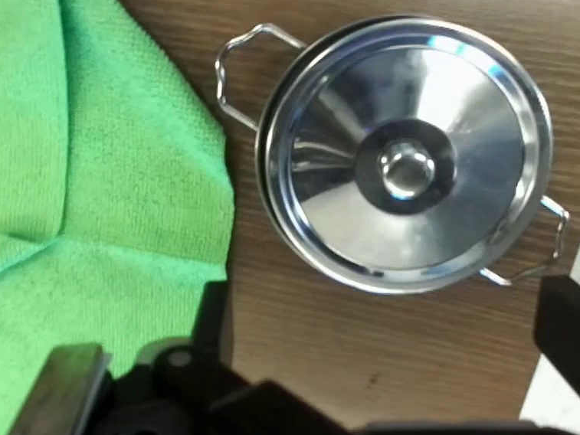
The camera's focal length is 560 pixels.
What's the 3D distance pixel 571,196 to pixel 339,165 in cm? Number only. 10.1
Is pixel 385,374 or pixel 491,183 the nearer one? pixel 491,183
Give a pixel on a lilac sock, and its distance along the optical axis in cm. No lilac sock in this image.
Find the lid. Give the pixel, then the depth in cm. 453,224, 23.2cm
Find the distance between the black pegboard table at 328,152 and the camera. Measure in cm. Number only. Not in the image.
